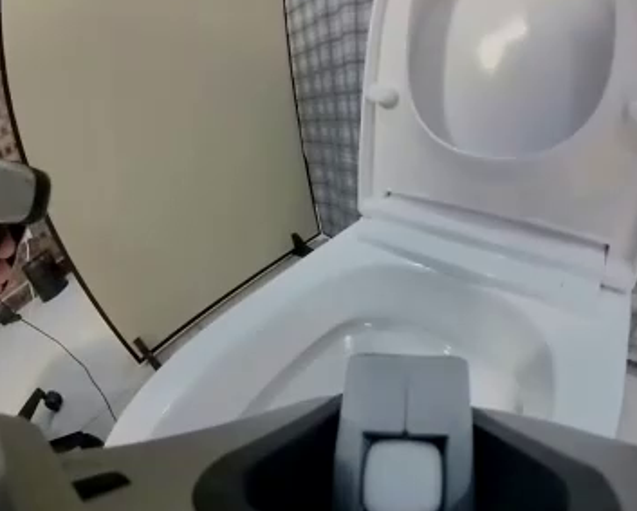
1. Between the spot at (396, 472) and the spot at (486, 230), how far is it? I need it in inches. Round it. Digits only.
11
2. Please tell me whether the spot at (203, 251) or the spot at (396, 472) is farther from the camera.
spot at (203, 251)
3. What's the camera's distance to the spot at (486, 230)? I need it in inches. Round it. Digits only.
11
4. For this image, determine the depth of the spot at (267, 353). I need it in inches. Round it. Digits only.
12
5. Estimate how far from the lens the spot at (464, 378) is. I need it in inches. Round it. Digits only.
3
